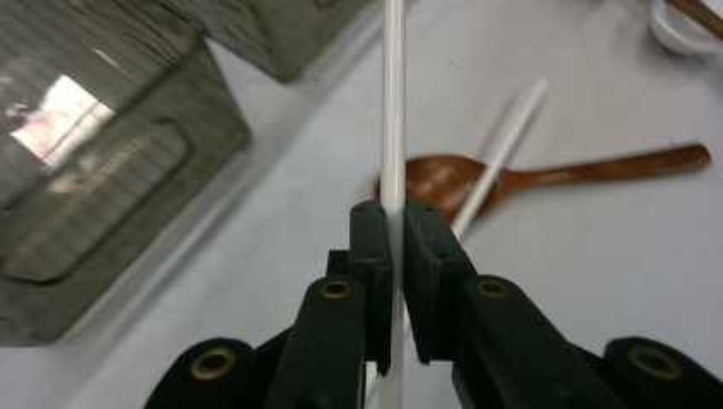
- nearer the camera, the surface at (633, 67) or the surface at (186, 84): The surface at (186, 84).
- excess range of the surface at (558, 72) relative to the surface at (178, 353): 5.1 cm.
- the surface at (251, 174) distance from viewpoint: 20.8 cm.
